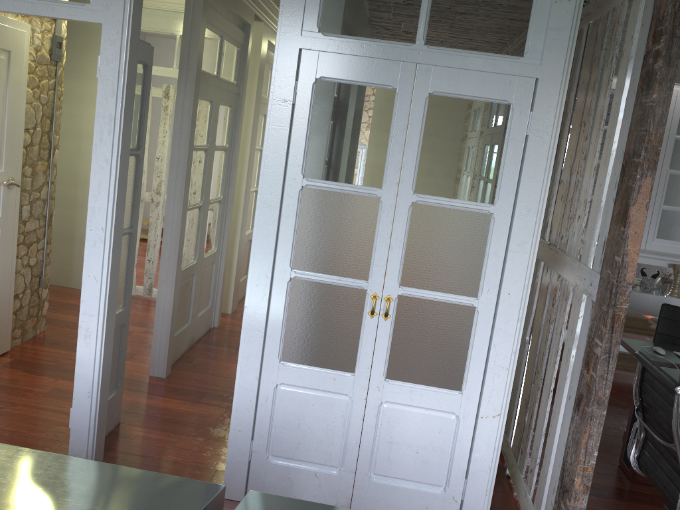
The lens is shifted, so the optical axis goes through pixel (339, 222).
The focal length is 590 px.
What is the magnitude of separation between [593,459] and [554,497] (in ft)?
1.24

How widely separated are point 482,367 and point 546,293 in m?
0.81

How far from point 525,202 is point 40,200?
3535 millimetres

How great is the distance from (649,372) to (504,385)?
0.66 m

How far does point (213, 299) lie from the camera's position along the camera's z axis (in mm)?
5215

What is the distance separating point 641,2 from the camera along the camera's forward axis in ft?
8.24

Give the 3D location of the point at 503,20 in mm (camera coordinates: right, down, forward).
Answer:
(698, -864, 2518)

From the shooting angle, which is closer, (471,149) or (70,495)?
(70,495)

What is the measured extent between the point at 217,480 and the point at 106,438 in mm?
724

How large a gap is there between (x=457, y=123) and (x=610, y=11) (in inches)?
42.1

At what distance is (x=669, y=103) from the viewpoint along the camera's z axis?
2.22 metres

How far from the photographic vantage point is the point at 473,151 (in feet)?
8.52

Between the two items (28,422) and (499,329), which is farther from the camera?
(28,422)

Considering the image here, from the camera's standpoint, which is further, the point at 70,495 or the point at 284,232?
the point at 284,232

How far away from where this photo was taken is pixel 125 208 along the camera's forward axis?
3.15m

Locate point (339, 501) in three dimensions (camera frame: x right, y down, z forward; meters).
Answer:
(0.00, 1.35, 2.84)

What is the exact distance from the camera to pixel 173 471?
3.06 metres

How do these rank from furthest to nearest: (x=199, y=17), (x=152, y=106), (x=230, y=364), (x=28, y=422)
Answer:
(x=152, y=106) → (x=230, y=364) → (x=199, y=17) → (x=28, y=422)

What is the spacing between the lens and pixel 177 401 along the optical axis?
12.5ft

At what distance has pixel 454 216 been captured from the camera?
264cm

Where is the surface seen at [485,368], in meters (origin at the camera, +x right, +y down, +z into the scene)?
(0.67, 0.68, 2.72)

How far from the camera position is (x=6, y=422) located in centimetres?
330

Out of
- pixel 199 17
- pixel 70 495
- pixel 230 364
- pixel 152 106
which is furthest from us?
pixel 152 106
